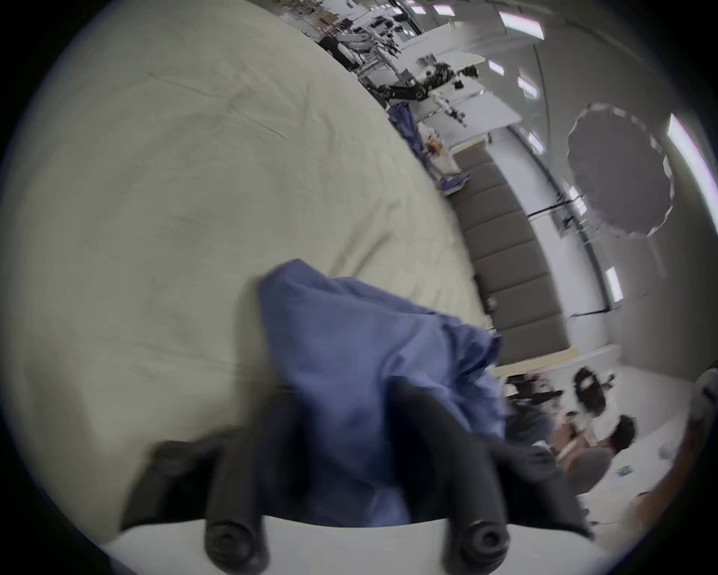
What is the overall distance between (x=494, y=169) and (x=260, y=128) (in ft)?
3.684

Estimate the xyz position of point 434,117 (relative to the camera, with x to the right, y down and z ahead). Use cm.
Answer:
(113.8, -260.0, 240.8)

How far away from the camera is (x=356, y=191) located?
0.218 meters

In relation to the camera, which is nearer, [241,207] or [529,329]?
[241,207]

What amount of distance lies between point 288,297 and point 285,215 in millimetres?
62

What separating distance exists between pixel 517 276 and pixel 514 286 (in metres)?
0.047

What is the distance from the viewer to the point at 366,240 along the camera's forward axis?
200 millimetres

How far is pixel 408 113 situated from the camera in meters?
0.715

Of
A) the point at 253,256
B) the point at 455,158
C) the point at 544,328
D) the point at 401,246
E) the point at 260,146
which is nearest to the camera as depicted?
the point at 253,256

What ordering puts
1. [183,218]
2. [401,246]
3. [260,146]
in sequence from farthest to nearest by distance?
[401,246]
[260,146]
[183,218]

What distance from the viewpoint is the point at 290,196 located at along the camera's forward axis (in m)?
0.137

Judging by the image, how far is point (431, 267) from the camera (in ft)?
1.149

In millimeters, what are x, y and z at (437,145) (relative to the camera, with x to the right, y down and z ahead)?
(361, -658, 794)

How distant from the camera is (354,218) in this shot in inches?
7.72

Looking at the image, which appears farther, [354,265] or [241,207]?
[354,265]

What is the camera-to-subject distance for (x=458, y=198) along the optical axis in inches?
36.47

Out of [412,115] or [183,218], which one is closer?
[183,218]

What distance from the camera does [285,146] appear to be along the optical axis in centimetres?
14.6

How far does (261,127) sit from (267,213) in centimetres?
8.9

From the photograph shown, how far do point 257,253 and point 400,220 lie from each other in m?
0.242

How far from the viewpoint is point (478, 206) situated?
2.812 ft

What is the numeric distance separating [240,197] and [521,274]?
948mm

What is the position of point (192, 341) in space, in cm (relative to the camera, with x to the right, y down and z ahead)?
(-6.8, 2.2, 6.8)
